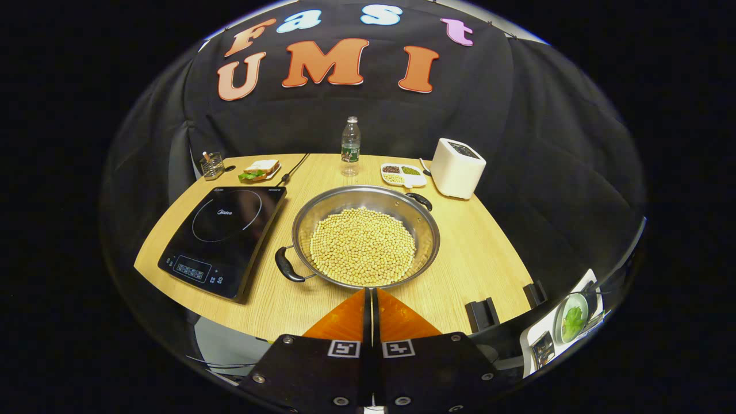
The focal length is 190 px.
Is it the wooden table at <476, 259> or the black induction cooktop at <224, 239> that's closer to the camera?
The black induction cooktop.
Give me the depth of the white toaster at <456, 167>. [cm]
Around 47.5 cm.
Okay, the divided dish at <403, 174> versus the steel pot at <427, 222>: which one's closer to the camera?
The steel pot.
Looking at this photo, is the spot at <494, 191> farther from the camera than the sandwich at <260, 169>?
Yes.
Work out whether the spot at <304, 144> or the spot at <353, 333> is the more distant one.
The spot at <304, 144>.
